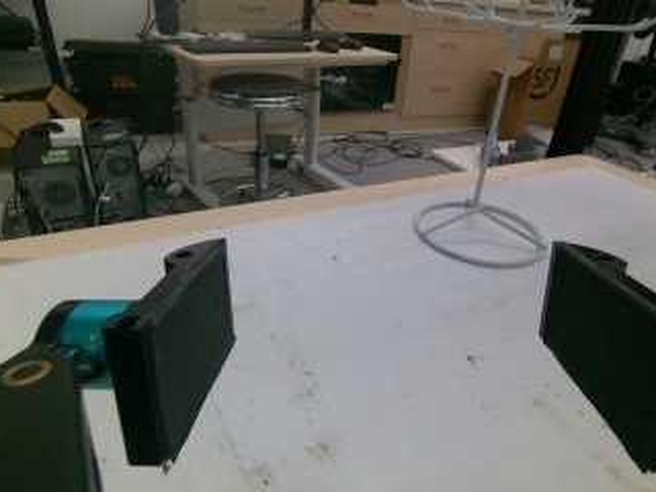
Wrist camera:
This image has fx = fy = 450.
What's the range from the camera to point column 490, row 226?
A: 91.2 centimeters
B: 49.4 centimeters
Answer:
B
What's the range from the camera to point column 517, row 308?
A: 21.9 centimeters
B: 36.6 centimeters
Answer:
B
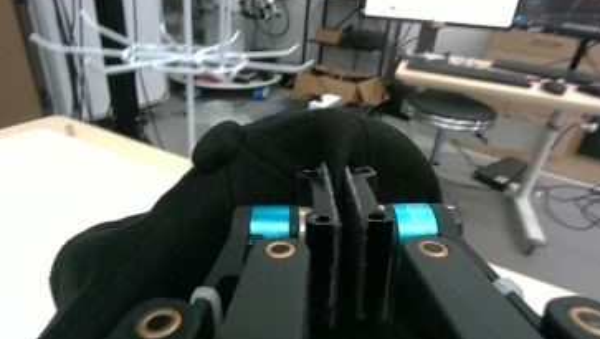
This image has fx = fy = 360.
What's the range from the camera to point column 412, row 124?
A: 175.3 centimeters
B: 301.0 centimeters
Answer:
A
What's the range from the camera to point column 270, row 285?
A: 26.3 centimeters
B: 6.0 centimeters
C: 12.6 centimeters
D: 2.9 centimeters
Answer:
B
